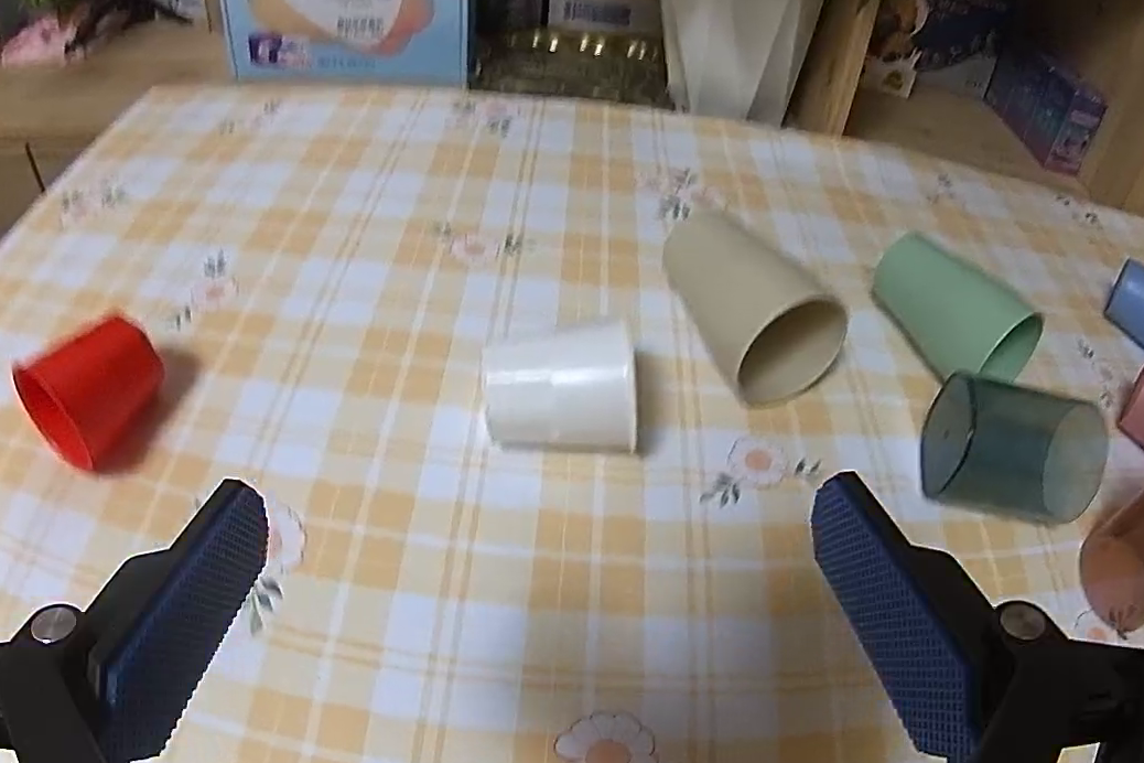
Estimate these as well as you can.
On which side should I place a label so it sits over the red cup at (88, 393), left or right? left
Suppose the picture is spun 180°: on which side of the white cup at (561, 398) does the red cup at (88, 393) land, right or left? right
